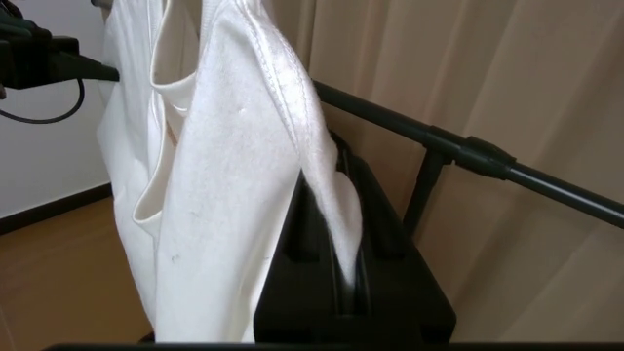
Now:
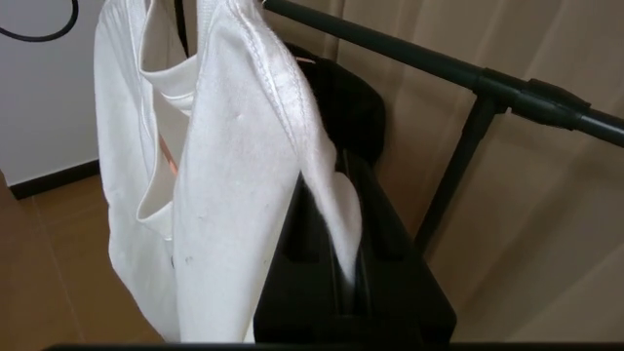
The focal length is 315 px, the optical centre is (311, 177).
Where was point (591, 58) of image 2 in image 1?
[520, 109]
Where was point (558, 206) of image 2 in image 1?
[508, 236]
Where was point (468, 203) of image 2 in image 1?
[430, 236]
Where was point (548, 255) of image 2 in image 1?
[504, 282]
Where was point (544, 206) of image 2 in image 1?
[496, 237]
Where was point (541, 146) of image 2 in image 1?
[489, 183]
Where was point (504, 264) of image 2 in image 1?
[467, 293]
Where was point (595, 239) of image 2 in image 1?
[541, 265]
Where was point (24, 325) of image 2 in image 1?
out of view
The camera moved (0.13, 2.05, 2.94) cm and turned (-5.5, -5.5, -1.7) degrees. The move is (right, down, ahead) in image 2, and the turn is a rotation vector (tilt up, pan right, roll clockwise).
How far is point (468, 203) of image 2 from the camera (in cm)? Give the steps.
In image 1: (430, 236)
Lens distortion: small
Corrected for the turn = (430, 236) rotated by (5.5, 5.5, 1.7) degrees = (463, 211)
Disparity in y = 211 − 203 = 8 px, too small to triangulate
Estimated depth ≈ 69.4 cm
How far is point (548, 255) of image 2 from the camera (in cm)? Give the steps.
In image 1: (504, 282)
Lens distortion: small
Corrected for the turn = (504, 282) rotated by (5.5, 5.5, 1.7) degrees = (539, 261)
Disparity in x = 539 − 548 = -9 px, too small to triangulate
Estimated depth ≈ 60.7 cm
